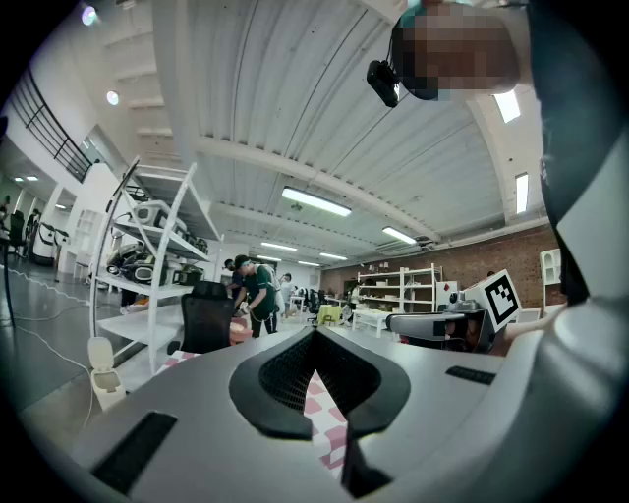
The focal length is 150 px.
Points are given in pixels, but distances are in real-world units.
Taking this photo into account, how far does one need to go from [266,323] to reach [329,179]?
2.375 m

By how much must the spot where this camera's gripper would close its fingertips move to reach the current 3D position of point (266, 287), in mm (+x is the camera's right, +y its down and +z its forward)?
(-613, 408, 1758)

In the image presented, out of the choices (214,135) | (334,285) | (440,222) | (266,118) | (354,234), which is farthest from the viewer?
(334,285)

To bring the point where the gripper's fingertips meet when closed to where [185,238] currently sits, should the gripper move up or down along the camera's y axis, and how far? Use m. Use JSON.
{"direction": "up", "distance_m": 0.215}

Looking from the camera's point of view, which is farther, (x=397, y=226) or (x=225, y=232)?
(x=225, y=232)

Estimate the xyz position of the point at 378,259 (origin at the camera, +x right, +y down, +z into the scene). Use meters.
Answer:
(2.409, 0.280, 5.161)

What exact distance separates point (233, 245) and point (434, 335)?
678.7cm

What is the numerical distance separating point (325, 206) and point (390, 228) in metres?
1.534

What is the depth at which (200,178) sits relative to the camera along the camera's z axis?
2102 mm

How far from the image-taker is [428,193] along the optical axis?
6.890 ft

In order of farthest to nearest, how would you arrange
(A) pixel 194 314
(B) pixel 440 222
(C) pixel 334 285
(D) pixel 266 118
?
(C) pixel 334 285, (B) pixel 440 222, (D) pixel 266 118, (A) pixel 194 314

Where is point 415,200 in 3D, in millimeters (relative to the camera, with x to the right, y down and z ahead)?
(1922, -969, 2388)

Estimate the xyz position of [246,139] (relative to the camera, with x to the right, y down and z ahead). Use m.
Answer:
(-0.896, -1.511, 1.611)

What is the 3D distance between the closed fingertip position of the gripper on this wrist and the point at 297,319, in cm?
545.2

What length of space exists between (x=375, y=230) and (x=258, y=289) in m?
3.349

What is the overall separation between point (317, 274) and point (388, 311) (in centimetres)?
305.5

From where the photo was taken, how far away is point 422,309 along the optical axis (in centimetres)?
357.7

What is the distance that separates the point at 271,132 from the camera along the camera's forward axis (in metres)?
1.507

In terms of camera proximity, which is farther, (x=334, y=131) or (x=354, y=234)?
(x=354, y=234)

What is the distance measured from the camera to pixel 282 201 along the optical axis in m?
3.092

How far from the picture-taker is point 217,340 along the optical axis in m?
1.165

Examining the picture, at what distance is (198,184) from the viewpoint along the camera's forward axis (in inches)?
84.22

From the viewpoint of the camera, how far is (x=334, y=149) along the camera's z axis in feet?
5.587

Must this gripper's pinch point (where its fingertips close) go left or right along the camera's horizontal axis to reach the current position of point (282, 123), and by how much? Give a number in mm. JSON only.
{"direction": "left", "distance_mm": 362}

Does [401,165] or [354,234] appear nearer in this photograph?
[401,165]

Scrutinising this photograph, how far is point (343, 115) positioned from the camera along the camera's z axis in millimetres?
1226

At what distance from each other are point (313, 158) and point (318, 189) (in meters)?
0.676
